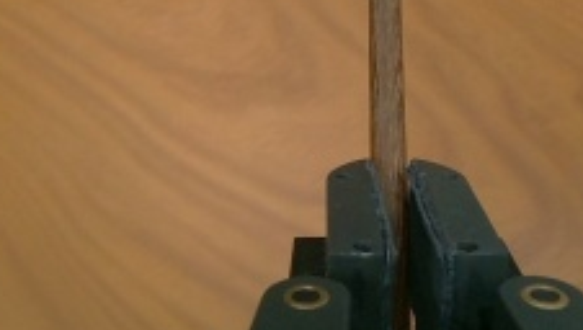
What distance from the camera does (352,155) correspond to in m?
0.181

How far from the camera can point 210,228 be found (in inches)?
7.02

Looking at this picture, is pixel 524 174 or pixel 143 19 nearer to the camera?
pixel 524 174

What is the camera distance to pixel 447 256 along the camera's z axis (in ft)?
0.246

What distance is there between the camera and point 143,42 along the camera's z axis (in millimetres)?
213

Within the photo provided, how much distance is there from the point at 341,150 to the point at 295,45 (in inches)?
1.80

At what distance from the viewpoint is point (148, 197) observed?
18.6 cm

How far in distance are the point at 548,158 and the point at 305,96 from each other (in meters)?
0.082

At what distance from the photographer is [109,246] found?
7.13 inches

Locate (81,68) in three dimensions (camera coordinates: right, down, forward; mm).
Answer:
(-76, -35, 212)

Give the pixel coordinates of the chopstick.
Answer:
(385, 45)

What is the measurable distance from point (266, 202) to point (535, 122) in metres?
0.091

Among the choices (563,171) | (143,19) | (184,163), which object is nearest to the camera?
(563,171)

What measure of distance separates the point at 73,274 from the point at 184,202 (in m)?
0.040

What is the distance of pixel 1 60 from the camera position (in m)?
0.219

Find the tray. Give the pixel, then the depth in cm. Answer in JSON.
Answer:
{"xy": [91, 81], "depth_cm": 20.9}

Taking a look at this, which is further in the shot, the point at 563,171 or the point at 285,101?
the point at 285,101

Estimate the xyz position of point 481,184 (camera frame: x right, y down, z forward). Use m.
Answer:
(0.060, 0.006, 0.171)

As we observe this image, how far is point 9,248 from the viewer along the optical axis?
0.611ft
